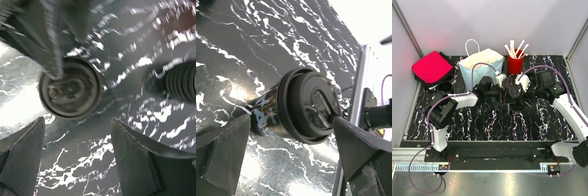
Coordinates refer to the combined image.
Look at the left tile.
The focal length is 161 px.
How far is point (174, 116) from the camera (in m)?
0.358
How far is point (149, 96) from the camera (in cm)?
34.4
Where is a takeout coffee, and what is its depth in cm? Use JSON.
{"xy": [69, 87], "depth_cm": 20.8}
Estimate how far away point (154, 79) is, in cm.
34.0
